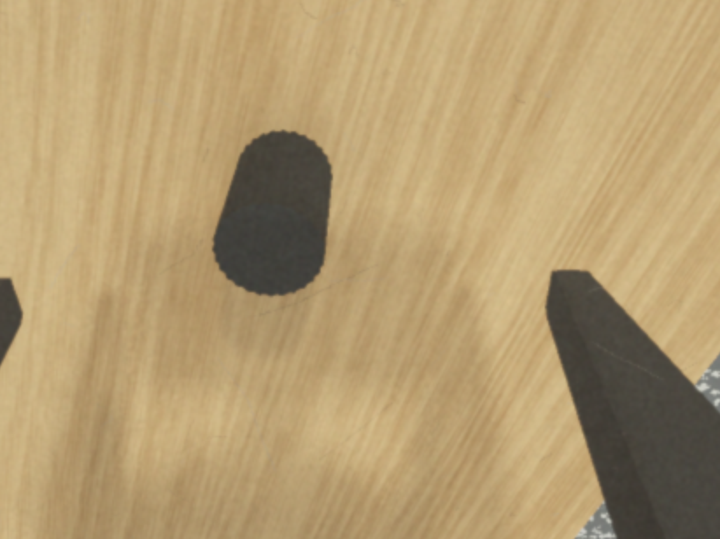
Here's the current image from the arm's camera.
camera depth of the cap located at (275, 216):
12 cm
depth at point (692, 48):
13 cm
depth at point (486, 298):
17 cm
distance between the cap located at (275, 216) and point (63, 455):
12 cm
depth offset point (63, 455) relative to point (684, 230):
5 cm
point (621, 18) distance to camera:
13 cm
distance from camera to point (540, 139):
15 cm
